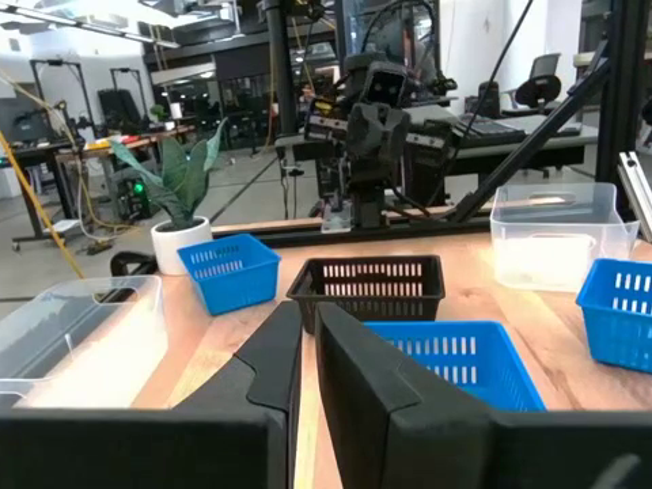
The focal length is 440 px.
The fingertips would draw even with the blue basket at column 241, row 279 after a forward move of 400 mm.
The black basket at column 406, row 298 has a depth from the camera of 432 mm.
The side of the gripper that the blue basket at column 241, row 279 is on is the left.
Measured against the claw, the black basket at column 406, row 298 lies right.
